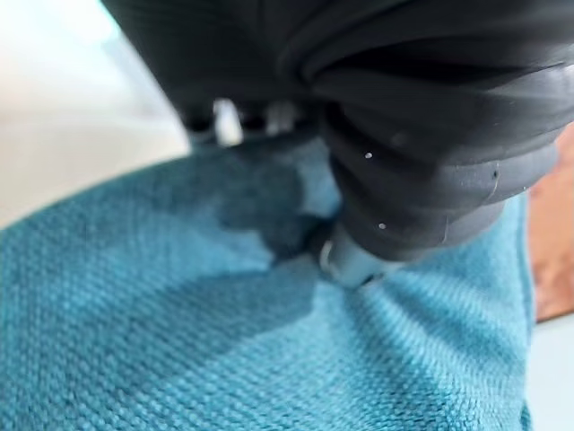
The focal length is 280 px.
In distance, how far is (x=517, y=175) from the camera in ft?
0.217

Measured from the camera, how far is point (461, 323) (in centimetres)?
10.2

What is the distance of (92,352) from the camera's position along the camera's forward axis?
0.237ft

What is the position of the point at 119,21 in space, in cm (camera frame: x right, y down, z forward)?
(-4.5, -5.5, 7.3)

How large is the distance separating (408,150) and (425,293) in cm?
6.3

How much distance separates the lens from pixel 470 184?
6.4 cm

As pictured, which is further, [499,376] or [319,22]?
[499,376]

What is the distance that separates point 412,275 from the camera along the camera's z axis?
4.23 inches

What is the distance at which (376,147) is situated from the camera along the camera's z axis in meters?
0.069

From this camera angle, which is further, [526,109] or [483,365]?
[483,365]

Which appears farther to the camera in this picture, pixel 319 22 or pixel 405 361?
pixel 405 361

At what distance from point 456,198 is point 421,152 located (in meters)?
0.014

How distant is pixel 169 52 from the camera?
0.080m

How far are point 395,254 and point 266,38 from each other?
6.2cm

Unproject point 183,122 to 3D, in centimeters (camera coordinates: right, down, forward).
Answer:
(-4.1, -4.1, 10.6)

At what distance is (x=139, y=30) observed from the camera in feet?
0.244

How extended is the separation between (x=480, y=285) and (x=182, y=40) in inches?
5.13
